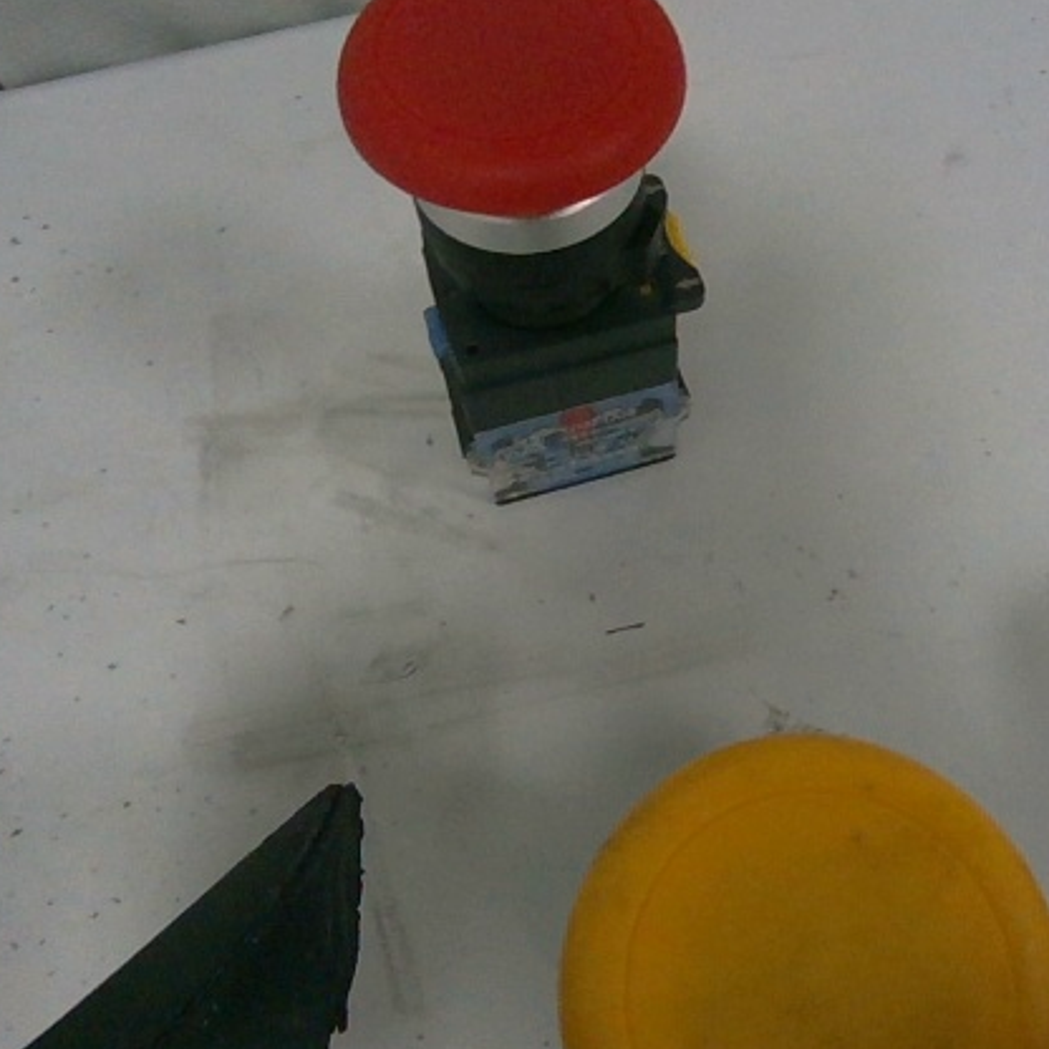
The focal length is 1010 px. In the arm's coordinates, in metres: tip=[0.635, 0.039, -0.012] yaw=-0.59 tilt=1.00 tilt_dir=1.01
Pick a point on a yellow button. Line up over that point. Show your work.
Yellow button: pixel (818, 941)
Where the gripper would land: (728, 787)
Error right in the image ≈ 0.005 m
Error up in the image ≈ -0.017 m
Image right, in the arm's axes = (cos(yaw), sin(yaw)) = (cos(-0.59), sin(-0.59)) = (0.831, -0.556)
Image up, in the arm's axes = (-sin(yaw), cos(yaw)) = (0.556, 0.831)
Move = error right × image right + error up × image up = 0.005 × (0.831, -0.556) + (-0.017) × (0.556, 0.831) = (-0.005, -0.017) m
New position = tip + move = (0.635, 0.039) + (-0.005, -0.017) = (0.630, 0.022) m
Length of the move = √((-0.005)² + (-0.017)²) = 0.018 m
Lined up to begin with (within 0.02 m)? 0.018 < 0.02, so yes
